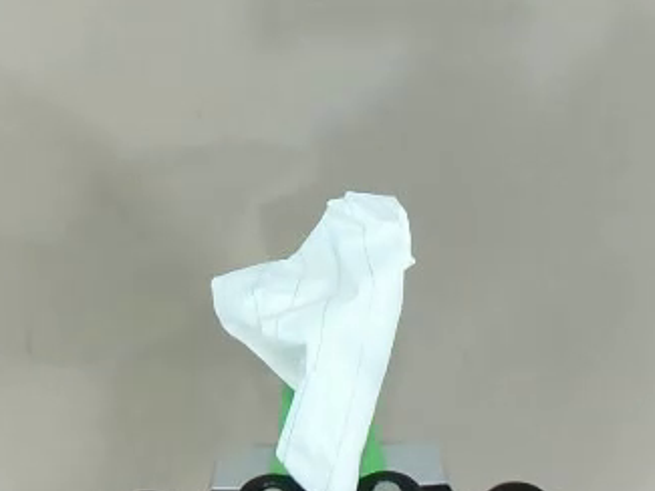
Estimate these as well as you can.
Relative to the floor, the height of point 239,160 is 0mm.
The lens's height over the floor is 159mm.
